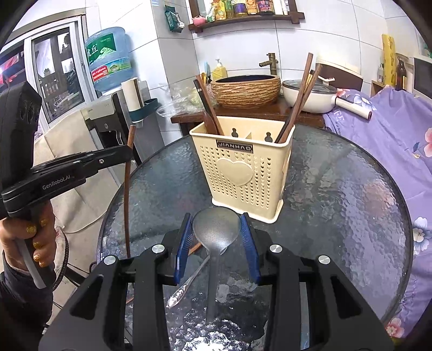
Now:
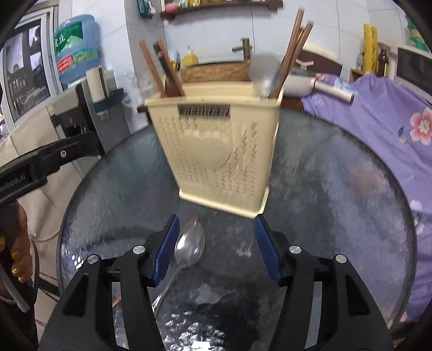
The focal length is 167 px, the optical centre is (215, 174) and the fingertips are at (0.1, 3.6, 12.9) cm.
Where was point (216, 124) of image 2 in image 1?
[243, 155]
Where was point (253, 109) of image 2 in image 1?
[269, 148]
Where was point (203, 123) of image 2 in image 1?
[234, 154]
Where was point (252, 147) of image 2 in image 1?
[267, 173]
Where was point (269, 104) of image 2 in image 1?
[280, 145]
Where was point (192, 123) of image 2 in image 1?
[226, 153]
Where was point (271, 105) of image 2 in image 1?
[282, 145]
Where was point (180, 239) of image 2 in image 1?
[211, 236]
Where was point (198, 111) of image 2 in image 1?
[230, 146]
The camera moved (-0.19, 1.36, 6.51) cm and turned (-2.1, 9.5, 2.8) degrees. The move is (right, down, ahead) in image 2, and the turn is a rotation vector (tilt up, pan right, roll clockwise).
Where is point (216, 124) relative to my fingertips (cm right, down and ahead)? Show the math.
In image 1: (243, 155)
Lens distortion: too large to triangulate
Depth by eye ≈ 14.6 cm
Right of the camera ≈ 0.1 cm
Down from the camera ≈ -4.6 cm
From the fingertips = (right, down, depth) − fingertips = (0.1, -4.6, 14.6) − (0.1, 3.6, 12.9) = (0.0, -8.2, 1.7) cm
If I closed now, would that point be between the fingertips? no
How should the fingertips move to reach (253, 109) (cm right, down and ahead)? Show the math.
In image 1: (269, 148)
Lens distortion: too large to triangulate
Depth by eye ≈ 12.3 cm
Right of the camera ≈ 3.0 cm
Down from the camera ≈ -5.2 cm
From the fingertips = (right, down, depth) − fingertips = (3.0, -5.2, 12.3) − (0.1, 3.6, 12.9) = (2.9, -8.8, -0.6) cm
If I closed now, would that point be between the fingertips? no
